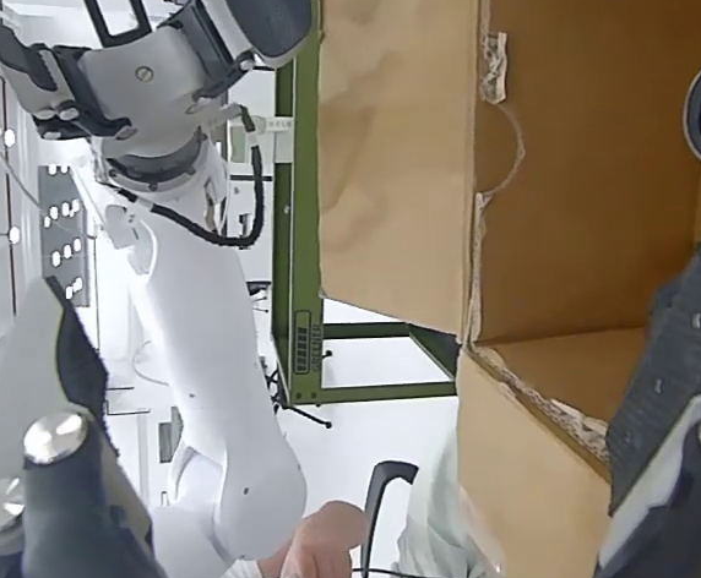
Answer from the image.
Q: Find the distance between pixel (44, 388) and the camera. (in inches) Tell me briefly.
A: In camera coordinates, pixel (44, 388) has a depth of 3.7 inches.
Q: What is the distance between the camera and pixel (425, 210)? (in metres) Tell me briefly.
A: Along the camera's viewing axis, pixel (425, 210) is 0.333 metres out.
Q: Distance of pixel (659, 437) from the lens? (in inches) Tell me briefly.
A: Relative to the camera, pixel (659, 437) sits at a depth of 3.1 inches.
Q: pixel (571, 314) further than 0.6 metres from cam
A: No
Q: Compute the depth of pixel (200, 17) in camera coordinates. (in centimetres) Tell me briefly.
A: Measured from the camera, pixel (200, 17) is 29.3 centimetres away.
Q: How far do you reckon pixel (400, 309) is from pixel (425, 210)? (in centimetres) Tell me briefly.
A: The Euclidean distance from pixel (400, 309) to pixel (425, 210) measures 6.6 centimetres.
